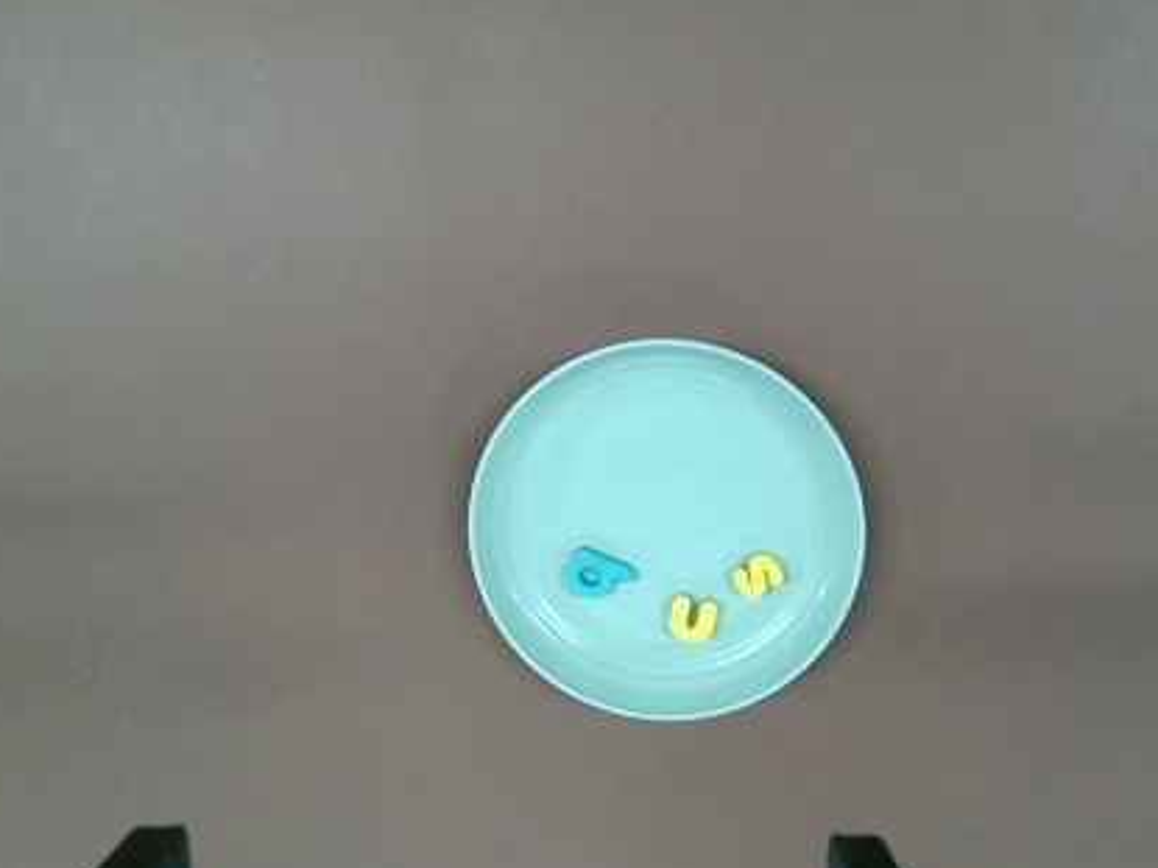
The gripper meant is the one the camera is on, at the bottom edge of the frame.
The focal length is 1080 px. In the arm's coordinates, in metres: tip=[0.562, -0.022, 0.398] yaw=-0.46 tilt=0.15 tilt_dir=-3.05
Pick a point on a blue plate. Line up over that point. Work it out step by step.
Blue plate: pixel (668, 459)
Where the gripper would land: (659, 432)
Gap right in the picture ≈ 0.004 m
Gap up in the picture ≈ -0.013 m
Picture right, in the arm's axes = (cos(yaw), sin(yaw)) = (cos(-0.46), sin(-0.46)) = (0.896, -0.444)
Picture up, in the arm's axes = (-sin(yaw), cos(yaw)) = (0.444, 0.896)
Move = gap right · picture right + gap up · picture up = 0.004 · (0.896, -0.444) + (-0.013) · (0.444, 0.896) = (-0.002, -0.013) m
Goal = tip + move = (0.562, -0.022) + (-0.002, -0.013) = (0.560, -0.035) m
Length of the move = √((-0.002)² + (-0.013)²) = 0.013 m
Already lined up (within 0.02 m)? 0.013 < 0.02, so yes
